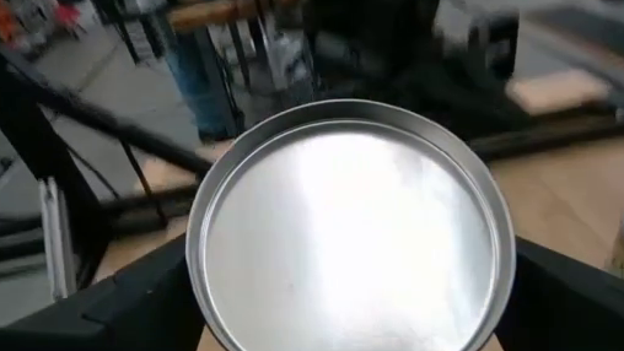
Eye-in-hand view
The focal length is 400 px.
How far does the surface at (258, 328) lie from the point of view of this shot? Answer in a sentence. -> In this image, the depth of the surface at (258, 328) is roughly 8.1 cm.
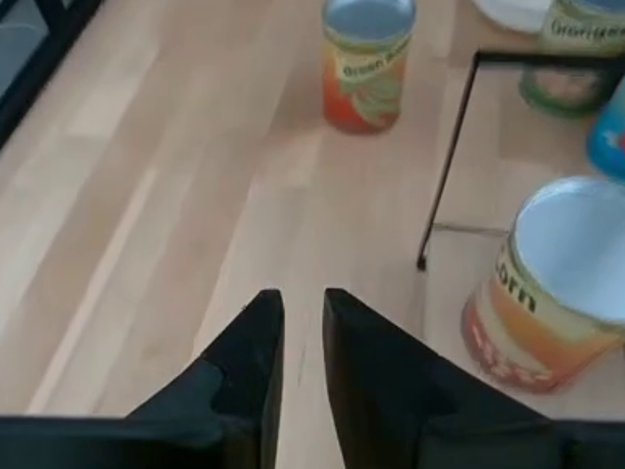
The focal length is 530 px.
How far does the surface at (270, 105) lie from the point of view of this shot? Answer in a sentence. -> In this image, the depth of the surface at (270, 105) is roughly 47.5 cm.
